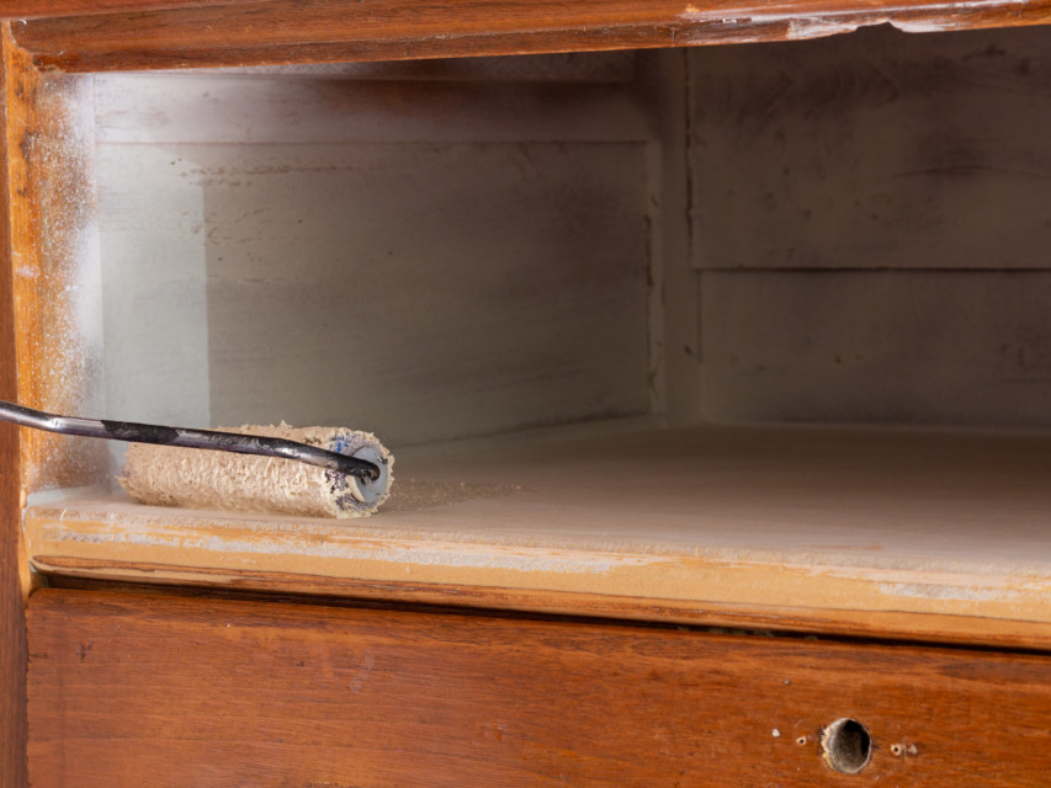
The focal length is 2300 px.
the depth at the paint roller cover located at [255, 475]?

about 815 millimeters

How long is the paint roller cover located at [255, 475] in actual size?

about 95 millimeters

